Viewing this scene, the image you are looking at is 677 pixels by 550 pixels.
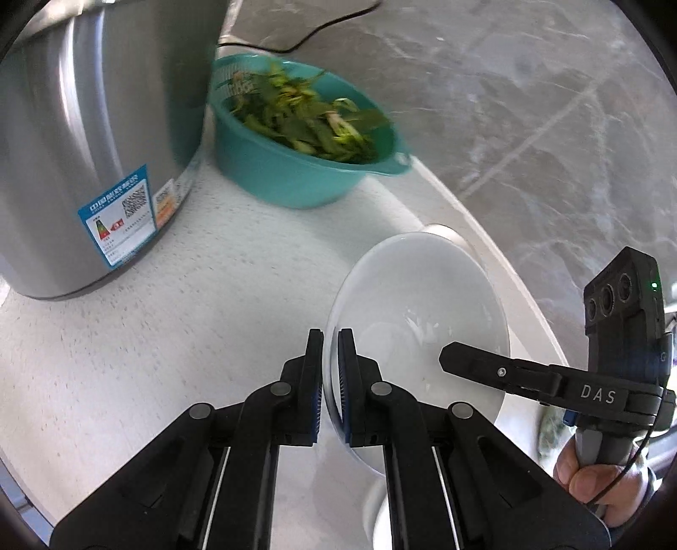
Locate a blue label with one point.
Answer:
(120,218)

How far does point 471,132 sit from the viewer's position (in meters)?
0.272

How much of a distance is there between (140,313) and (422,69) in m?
0.407

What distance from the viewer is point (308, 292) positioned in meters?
0.275

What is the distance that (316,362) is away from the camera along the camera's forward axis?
0.094 m

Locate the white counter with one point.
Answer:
(190, 322)

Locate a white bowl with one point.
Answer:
[416, 305]

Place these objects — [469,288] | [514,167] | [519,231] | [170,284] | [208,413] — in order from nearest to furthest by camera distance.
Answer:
[208,413]
[469,288]
[170,284]
[514,167]
[519,231]

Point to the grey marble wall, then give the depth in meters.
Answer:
[529, 106], 0.190 meters

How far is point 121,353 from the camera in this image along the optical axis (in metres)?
0.161

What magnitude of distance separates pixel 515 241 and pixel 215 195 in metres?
0.435

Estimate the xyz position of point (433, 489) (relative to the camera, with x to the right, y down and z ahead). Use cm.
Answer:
(2.2, 4.7, 3.9)

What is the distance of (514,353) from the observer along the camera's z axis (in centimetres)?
41.3

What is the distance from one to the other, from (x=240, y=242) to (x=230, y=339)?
0.102 meters

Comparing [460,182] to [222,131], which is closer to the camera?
[222,131]

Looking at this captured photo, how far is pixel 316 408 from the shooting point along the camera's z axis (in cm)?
7.5

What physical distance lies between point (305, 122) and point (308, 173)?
0.060 meters

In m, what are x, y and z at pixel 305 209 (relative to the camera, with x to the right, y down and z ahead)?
(-0.037, -0.082, 0.318)

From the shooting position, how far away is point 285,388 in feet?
0.250

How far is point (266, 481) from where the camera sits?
45 mm

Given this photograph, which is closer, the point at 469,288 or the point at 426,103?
the point at 469,288
